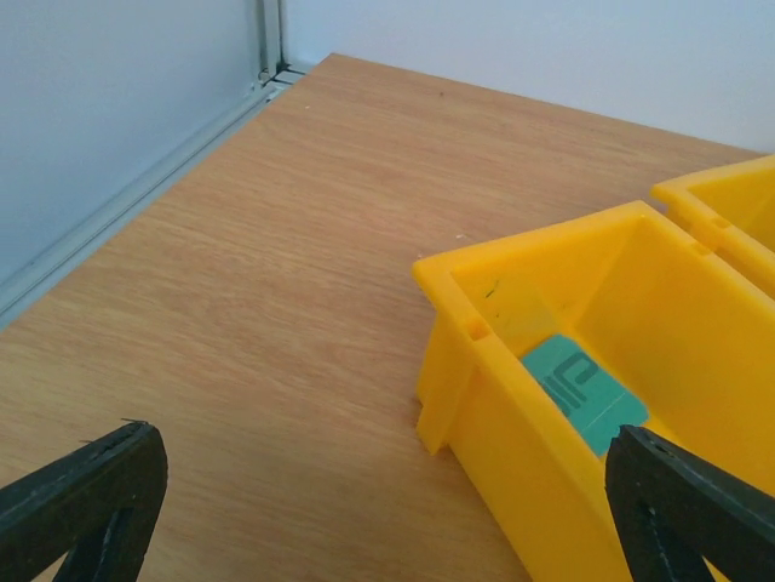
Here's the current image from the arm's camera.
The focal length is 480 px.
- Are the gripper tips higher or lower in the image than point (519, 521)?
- The gripper tips are higher in the image.
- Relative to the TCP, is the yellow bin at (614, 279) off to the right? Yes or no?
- yes
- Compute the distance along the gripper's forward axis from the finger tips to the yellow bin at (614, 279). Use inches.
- 5 inches in the pointing direction.
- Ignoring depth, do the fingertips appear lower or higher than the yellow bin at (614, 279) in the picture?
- In the picture, the fingertips appear lower than the yellow bin at (614, 279).
